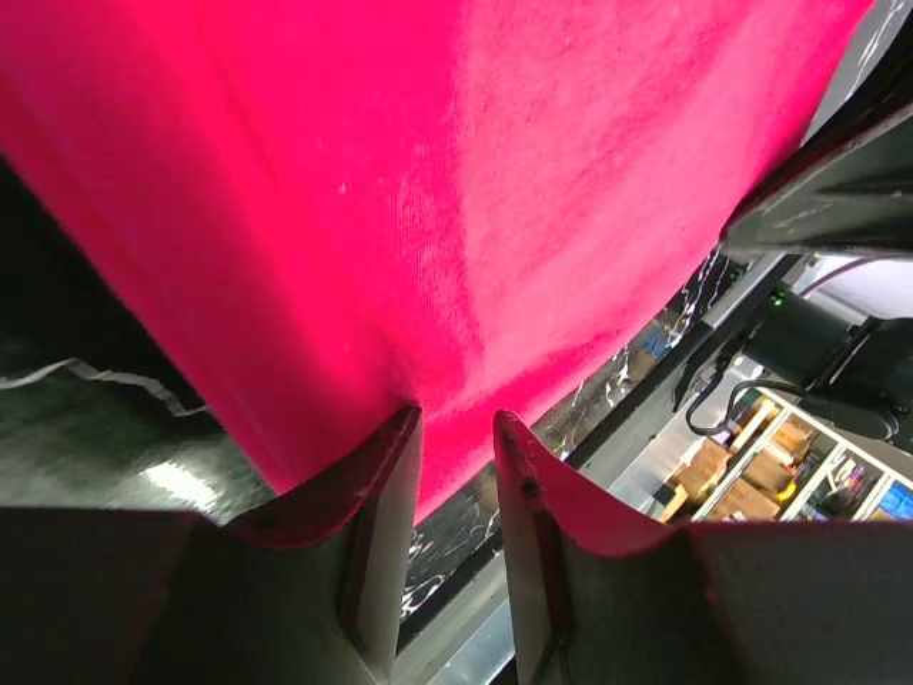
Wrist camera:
In 3D, how far are the fingertips from the pink cloth at column 471, row 186? In cm, please. Number only.
6.5

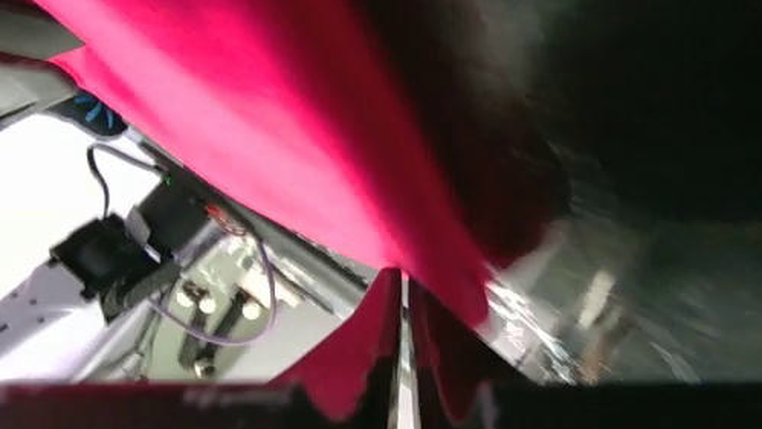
In 3D, how far are the fingertips from the pink hem at column 431, row 260? In cm, please. Number only.
2.8

